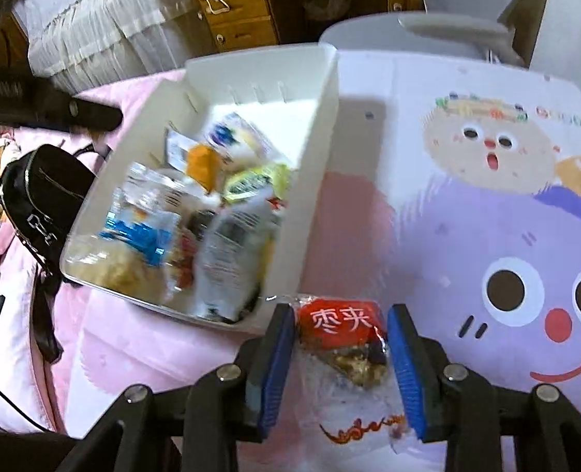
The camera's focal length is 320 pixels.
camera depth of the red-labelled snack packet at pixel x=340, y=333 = 11.7 cm
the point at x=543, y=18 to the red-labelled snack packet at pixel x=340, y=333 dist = 66.9 cm
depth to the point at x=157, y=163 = 40.1 cm
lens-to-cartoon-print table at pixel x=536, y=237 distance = 24.2 cm
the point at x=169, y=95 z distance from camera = 40.0 cm
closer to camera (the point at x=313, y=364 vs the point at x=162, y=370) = the point at x=313, y=364
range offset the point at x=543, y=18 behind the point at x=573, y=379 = 16.8 cm
